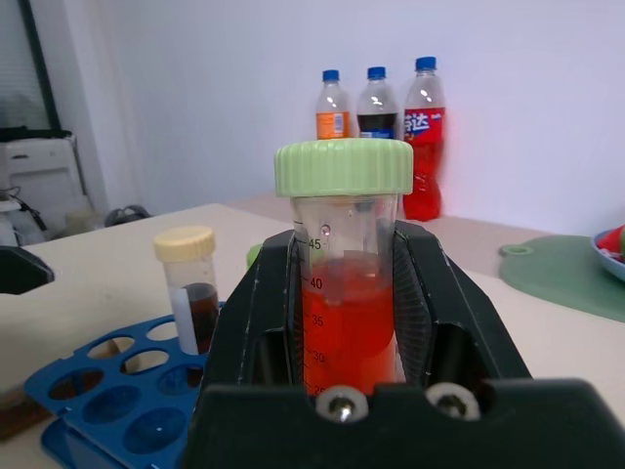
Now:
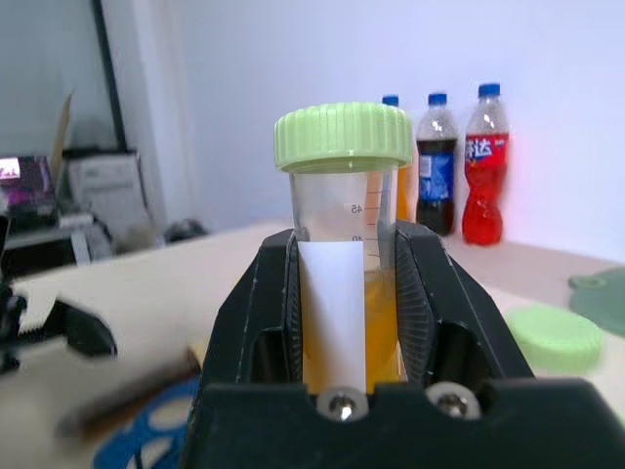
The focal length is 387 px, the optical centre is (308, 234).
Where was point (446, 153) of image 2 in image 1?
[386, 128]
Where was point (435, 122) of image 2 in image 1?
[375, 97]
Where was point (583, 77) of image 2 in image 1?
[512, 51]
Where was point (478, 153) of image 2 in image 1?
[415, 127]
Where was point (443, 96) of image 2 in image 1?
[382, 69]
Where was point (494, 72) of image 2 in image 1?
[431, 46]
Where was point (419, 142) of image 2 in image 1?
[360, 116]
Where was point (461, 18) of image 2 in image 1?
out of view
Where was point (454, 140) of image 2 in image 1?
[394, 114]
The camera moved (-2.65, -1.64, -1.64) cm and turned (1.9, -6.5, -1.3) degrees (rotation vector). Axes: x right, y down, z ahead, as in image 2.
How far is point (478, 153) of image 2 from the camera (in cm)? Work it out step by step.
Same point in image 1: (415, 127)
Lens distortion: small
Corrected for the turn = (415, 127) rotated by (-1.9, 6.5, 1.3) degrees = (465, 140)
Shift in x = 465 - 478 = -13 px
Pixels from centre = 465 - 308 = 157 px
Depth = (focal length * move right - pixels from centre * move ahead) / shift = (387 * (-2.65) - 157 * (-1.64)) / (-13) = (-1025.55 - (-257.48)) / (-13) = -768.07 / (-13) = 59.1 cm
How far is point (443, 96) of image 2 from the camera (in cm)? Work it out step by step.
Same point in image 1: (382, 69)
Lens distortion: small
Corrected for the turn = (382, 69) rotated by (-1.9, 6.5, 1.3) degrees = (431, 82)
Shift in y = 82 - 96 = -14 px
Pixels from centre = 82 - 234 = -152 px
Depth = (focal length * move down - pixels from centre * move ahead) / shift = (387 * (-1.64) - (-152) * (-1.64)) / (-14) = (-634.68 - 249.28) / (-14) = -883.96 / (-14) = 63.1 cm
